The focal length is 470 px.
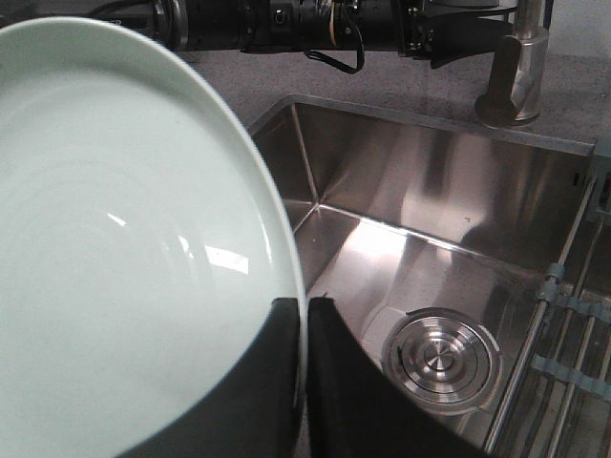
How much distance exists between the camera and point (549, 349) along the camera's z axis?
38.4 centimetres

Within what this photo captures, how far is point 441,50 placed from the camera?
1.426 ft

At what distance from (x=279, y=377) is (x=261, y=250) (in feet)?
0.24

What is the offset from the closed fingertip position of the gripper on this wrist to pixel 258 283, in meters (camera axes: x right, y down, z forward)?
(-0.015, -0.008, 0.028)

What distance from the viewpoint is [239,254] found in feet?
0.49

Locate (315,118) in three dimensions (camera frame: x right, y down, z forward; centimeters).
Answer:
(1.3, -13.2, 66.2)

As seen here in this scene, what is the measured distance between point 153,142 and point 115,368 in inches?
2.93

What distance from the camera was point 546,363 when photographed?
374mm

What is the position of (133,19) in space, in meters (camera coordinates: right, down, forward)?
(-0.142, -0.159, 0.392)

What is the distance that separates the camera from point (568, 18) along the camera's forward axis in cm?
57.1

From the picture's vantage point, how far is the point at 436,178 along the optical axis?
1.986 feet

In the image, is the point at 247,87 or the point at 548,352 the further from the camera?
the point at 247,87

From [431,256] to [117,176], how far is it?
0.56m

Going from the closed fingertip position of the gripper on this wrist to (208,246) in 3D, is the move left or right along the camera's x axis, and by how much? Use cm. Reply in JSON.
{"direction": "left", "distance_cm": 3.2}

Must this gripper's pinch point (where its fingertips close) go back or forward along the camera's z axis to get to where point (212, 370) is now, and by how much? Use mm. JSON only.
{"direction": "forward", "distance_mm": 26}

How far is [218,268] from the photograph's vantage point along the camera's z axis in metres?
0.15

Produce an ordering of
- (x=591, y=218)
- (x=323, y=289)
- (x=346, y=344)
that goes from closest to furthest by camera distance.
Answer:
1. (x=346, y=344)
2. (x=591, y=218)
3. (x=323, y=289)

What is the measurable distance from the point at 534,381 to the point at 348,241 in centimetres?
37.9

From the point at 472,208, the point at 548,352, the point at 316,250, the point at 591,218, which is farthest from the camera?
the point at 316,250

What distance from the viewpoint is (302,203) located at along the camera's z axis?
2.476 ft

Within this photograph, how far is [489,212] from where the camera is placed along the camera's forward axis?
0.59 m

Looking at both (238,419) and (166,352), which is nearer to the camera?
(238,419)

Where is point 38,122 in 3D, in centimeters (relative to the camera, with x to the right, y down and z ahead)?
(-9.3, -3.1, 16.5)

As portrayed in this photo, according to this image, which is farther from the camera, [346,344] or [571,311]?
[571,311]

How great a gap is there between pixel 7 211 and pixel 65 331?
4.8 cm

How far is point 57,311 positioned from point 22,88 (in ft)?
0.25

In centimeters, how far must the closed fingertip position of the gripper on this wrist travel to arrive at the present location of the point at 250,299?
3.3
